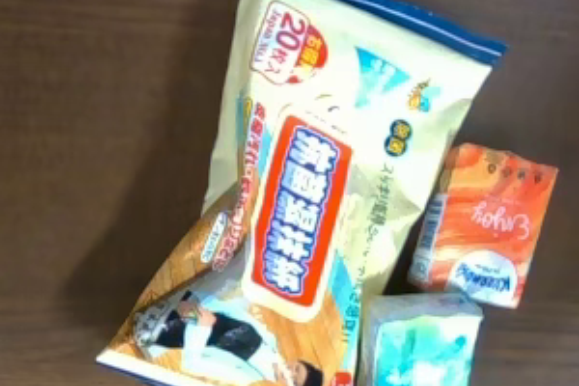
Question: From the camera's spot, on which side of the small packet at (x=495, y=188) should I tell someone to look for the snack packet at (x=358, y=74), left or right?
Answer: left

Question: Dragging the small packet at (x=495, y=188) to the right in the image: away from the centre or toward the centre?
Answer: away from the centre

